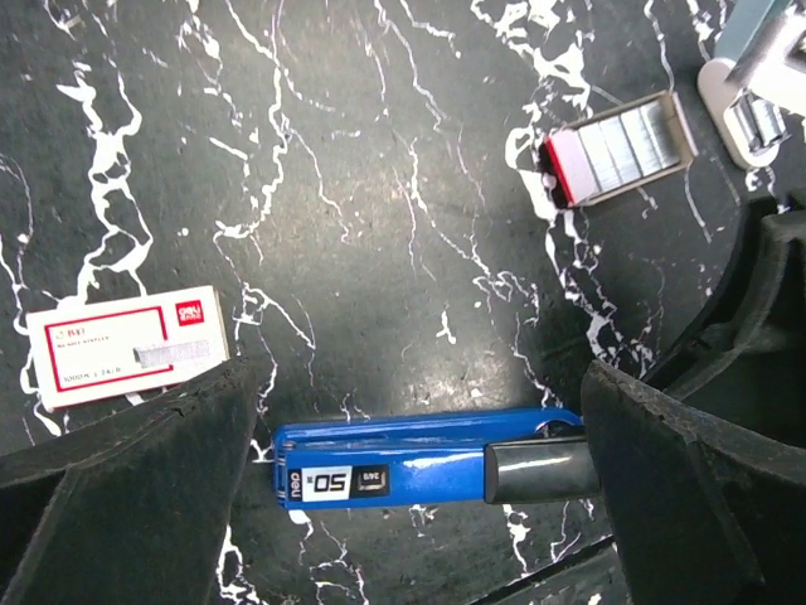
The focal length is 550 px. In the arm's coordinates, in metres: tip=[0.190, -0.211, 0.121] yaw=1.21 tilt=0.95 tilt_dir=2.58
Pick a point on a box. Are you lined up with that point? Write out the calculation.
Box: pixel (130, 345)
Going straight down, the gripper lands at: (358, 357)
Gap right in the image ≈ -0.093 m
Gap up in the image ≈ 0.006 m
Image right, in the arm's axes = (cos(yaw), sin(yaw)) = (cos(1.21), sin(1.21)) = (0.353, 0.936)
Image up, in the arm's axes = (-sin(yaw), cos(yaw)) = (-0.936, 0.353)
Move = gap right × image right + gap up × image up = -0.093 × (0.353, 0.936) + 0.006 × (-0.936, 0.353) = (-0.038, -0.085) m
New position = tip + move = (0.190, -0.211) + (-0.038, -0.085) = (0.152, -0.296) m
Length of the move = √((-0.038)² + (-0.085)²) = 0.093 m
Lined up (within 0.02 m)? 0.093 ≥ 0.02, so no
